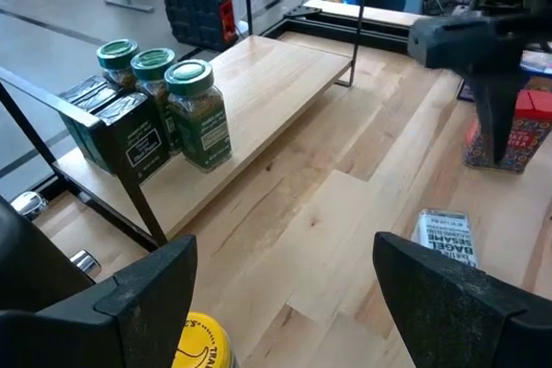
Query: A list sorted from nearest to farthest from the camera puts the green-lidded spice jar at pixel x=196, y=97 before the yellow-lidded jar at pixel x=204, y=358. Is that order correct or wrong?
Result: wrong
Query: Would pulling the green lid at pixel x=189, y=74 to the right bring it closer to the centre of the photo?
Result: yes
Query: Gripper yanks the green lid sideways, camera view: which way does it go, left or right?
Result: right
